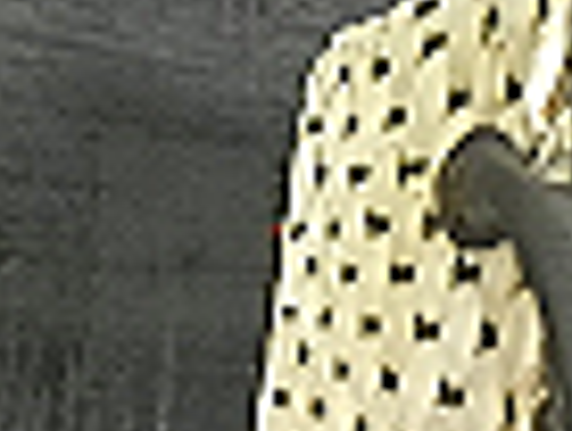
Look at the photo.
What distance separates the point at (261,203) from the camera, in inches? 29.8
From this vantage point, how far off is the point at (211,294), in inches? 28.3
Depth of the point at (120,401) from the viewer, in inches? 26.3
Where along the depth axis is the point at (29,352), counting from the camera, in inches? 25.3
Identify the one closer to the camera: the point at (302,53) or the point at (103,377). point at (103,377)
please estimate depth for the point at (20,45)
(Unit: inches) 26.9
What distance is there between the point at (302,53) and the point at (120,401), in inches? 15.5
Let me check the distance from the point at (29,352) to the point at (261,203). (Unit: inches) 9.6
